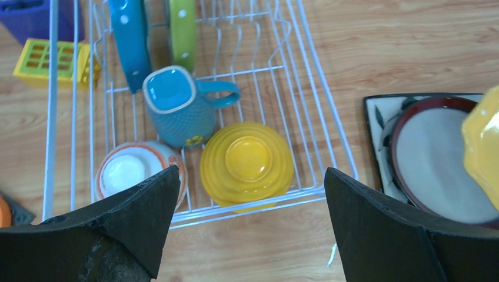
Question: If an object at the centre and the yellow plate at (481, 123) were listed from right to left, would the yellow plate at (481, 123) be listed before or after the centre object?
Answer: before

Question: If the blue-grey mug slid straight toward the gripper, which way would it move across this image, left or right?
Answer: right

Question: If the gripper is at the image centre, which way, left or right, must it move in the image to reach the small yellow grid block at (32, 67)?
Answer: left

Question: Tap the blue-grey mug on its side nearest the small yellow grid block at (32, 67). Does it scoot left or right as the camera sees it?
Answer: right

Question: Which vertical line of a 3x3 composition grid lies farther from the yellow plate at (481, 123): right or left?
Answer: left

